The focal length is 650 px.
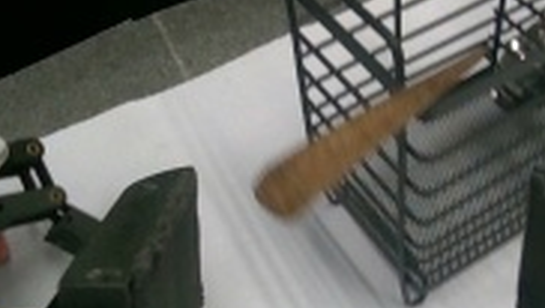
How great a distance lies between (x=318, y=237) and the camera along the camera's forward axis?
299mm

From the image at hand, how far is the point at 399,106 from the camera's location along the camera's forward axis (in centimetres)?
17.0

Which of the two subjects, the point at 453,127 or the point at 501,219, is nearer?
the point at 501,219

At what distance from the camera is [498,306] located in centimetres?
26.6

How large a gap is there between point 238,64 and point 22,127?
901 mm

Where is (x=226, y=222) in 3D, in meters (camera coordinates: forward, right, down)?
(0.313, -0.022, 0.033)

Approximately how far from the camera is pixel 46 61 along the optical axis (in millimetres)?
1286

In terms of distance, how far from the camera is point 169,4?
1263 millimetres

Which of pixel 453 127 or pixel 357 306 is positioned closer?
pixel 357 306

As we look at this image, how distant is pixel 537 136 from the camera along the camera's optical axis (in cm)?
31.6

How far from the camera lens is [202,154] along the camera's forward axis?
34.3 centimetres

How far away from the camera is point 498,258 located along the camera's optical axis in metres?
0.280

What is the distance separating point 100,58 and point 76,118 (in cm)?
15.3

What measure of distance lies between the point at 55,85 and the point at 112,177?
3.172 feet

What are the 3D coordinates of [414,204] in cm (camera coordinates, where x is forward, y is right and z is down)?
(30.2, 6.7, 2.4)

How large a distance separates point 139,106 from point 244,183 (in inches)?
3.48

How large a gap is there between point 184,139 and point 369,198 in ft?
0.370

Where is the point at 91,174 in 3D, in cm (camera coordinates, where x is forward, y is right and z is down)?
(34.4, -9.4, 1.1)

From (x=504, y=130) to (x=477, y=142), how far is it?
0.052ft

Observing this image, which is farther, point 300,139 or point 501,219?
point 300,139

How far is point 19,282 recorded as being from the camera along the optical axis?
304 mm
